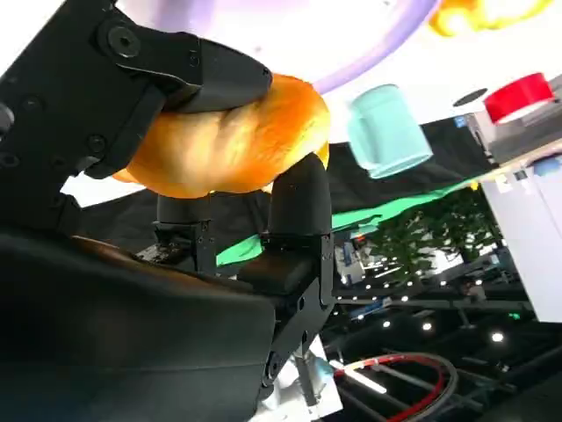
- Okay, the point at column 140, row 14 versus the point at column 342, row 82: which one's closer to the camera?
- Should be the point at column 140, row 14.
- The point at column 459, row 324 to the point at column 444, row 281, how far?
- Around 2.2ft, point to point.
- Tell me the distance between the point at column 399, row 360 and the point at column 491, row 277.
- About 6.2ft apart.
- Tell me the distance between the camera and the point at column 399, row 360.
- The depth is 17.6ft.
- Estimate depth: the point at column 444, row 281.
- 16.3ft from the camera.
